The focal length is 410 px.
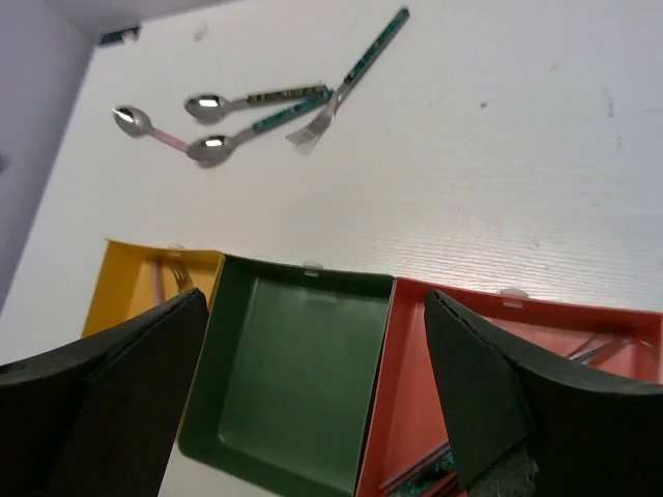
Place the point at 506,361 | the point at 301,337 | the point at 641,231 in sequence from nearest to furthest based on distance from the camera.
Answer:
1. the point at 506,361
2. the point at 641,231
3. the point at 301,337

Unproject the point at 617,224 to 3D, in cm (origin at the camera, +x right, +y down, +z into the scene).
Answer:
(24.1, -2.6, 33.8)

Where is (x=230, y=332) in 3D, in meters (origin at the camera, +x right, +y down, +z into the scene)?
(-0.110, 0.085, 0.441)

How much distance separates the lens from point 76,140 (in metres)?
0.697

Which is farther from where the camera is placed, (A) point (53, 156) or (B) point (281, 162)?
(A) point (53, 156)

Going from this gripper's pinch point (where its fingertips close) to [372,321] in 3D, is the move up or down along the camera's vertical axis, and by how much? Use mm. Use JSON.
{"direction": "down", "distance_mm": 49}

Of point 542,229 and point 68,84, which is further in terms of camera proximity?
point 68,84

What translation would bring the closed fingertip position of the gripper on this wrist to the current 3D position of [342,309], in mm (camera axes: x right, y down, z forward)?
(17, 39, 268)

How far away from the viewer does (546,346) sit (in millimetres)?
335

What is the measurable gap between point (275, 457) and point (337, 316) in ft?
0.506

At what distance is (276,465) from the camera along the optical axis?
0.401 meters

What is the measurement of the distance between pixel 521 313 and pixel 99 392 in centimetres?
33.4

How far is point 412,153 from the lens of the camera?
43.2cm

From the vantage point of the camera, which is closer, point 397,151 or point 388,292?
point 388,292

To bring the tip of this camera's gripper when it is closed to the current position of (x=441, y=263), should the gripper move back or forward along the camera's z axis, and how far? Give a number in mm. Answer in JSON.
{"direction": "forward", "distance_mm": 240}

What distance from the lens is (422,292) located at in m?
0.362

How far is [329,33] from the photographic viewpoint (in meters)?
0.524

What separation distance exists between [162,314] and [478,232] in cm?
32.9

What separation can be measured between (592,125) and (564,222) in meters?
0.096

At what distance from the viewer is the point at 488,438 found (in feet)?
0.296

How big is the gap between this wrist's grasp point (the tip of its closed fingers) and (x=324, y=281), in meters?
0.262

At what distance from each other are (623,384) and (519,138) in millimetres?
375

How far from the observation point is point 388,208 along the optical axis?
1.400ft

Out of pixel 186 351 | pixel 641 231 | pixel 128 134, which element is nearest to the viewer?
pixel 186 351

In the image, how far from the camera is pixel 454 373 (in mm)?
114

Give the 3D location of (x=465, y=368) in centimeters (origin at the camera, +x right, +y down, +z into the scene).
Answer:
(3.5, 2.9, 10.5)

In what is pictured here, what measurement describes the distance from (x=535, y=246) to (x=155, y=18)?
715 millimetres
